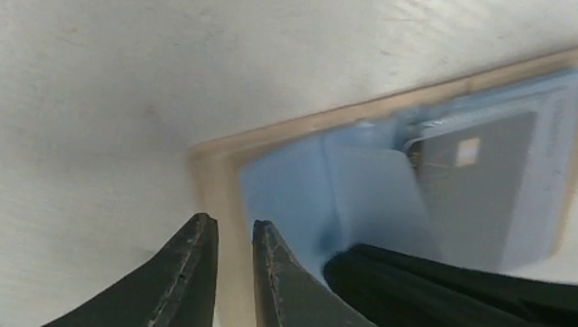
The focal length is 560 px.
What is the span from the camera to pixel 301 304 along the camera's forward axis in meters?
0.088

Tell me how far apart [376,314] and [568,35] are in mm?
123

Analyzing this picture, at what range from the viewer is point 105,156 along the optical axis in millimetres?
168

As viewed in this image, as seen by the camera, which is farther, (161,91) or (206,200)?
(206,200)

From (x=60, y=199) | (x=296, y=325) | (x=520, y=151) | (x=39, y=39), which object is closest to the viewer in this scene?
(x=296, y=325)

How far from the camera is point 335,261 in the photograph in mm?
197

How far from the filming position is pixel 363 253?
0.199m

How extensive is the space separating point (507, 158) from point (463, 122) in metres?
0.035

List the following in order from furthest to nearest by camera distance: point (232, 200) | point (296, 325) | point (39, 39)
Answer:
point (232, 200) → point (39, 39) → point (296, 325)

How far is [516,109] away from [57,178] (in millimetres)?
160

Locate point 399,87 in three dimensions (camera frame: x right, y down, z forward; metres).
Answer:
(0.038, -0.026, 0.195)

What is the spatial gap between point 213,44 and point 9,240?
0.088 meters

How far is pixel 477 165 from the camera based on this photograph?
0.710 feet

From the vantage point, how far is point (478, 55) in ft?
0.657

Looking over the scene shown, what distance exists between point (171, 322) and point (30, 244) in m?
0.114

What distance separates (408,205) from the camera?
0.202m

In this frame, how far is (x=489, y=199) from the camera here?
228 mm

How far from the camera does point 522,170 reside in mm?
228

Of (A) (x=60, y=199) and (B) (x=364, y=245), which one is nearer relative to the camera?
(A) (x=60, y=199)

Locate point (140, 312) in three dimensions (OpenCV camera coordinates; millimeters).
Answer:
(-22, 22, 83)

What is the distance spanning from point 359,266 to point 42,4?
0.125 meters

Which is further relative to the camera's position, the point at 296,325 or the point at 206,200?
the point at 206,200

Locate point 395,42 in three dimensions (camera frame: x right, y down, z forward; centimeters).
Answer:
(3.5, -3.9, 18.5)
